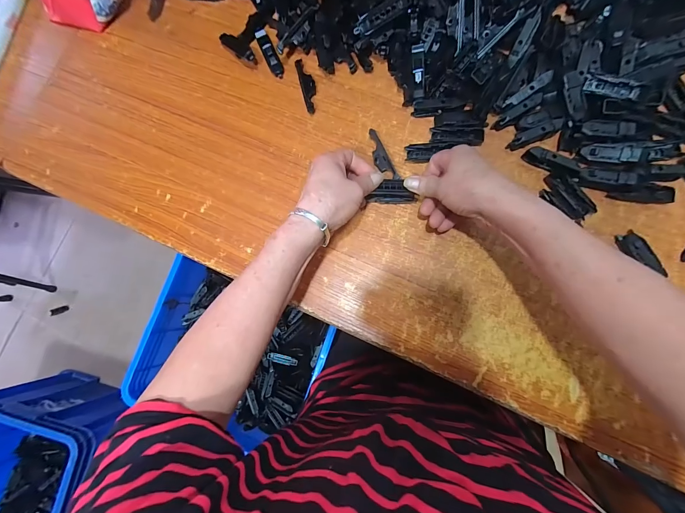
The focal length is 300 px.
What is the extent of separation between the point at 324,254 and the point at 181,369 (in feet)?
0.672

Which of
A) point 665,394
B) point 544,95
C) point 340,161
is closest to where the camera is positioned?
point 665,394

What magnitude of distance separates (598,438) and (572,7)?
528 mm

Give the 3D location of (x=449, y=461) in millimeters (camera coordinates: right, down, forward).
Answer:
(102, 196, 283)

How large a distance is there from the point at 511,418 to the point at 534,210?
1.016 ft

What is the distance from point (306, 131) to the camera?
420mm

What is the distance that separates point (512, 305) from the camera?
360 millimetres

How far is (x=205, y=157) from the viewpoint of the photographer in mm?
428

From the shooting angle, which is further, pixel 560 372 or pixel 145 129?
pixel 145 129

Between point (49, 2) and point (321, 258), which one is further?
point (49, 2)

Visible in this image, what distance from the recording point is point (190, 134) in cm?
43.7

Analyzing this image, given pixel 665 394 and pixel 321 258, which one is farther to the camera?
pixel 321 258

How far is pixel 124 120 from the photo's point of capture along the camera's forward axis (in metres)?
0.439

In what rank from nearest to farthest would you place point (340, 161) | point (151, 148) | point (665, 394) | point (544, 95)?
point (665, 394) < point (340, 161) < point (544, 95) < point (151, 148)

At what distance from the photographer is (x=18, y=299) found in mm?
1075

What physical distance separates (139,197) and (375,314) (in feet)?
1.225

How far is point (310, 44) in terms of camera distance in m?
0.423

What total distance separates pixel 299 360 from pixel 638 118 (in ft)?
2.398

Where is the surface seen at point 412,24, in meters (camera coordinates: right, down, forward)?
(0.089, -0.295, 0.379)

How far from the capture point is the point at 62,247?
105.5cm

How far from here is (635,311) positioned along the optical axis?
8.51 inches

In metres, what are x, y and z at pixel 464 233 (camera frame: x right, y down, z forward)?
(0.155, -0.029, 0.380)

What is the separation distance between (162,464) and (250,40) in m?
0.520
